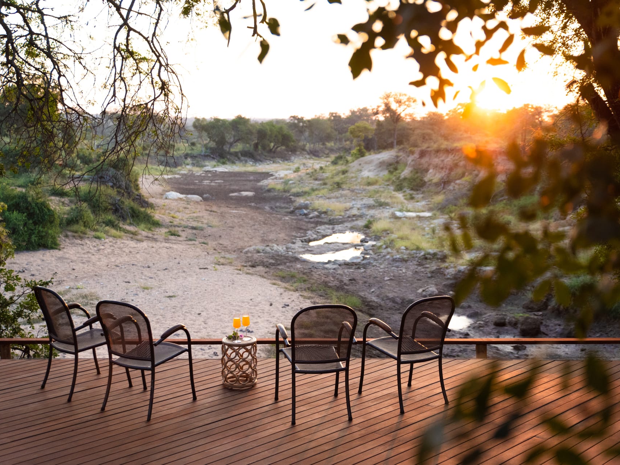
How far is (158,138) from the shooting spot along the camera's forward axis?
502 cm

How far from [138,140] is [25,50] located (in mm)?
1368

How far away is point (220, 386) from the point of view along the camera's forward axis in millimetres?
4199

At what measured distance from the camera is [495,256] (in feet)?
2.65

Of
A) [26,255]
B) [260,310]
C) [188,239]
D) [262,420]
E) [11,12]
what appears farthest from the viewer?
[188,239]

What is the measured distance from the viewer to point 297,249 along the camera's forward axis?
18.9 meters

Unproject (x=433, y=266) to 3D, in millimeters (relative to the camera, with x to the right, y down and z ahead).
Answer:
(3892, 1080, 16073)

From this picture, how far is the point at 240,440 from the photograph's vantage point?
3.29 metres

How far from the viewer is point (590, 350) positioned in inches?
29.3

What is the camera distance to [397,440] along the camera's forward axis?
10.8 feet

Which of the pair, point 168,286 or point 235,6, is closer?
point 235,6

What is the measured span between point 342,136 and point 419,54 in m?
60.6

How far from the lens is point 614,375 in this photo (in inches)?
167

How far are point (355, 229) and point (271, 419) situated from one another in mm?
18568

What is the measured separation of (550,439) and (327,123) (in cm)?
5808

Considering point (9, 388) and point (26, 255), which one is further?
point (26, 255)

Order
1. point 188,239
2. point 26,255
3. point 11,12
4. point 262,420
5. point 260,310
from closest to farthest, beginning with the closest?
point 262,420 → point 11,12 → point 260,310 → point 26,255 → point 188,239

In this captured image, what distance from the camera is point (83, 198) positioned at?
1879 centimetres

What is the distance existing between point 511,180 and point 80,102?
4863mm

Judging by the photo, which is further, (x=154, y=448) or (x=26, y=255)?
(x=26, y=255)

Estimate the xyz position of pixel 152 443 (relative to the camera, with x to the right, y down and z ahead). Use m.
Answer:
(-1.01, 1.35, 3.26)

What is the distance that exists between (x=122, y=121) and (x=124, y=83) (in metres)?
0.36

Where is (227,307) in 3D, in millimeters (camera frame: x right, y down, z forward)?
(-2079, 1882, 12830)
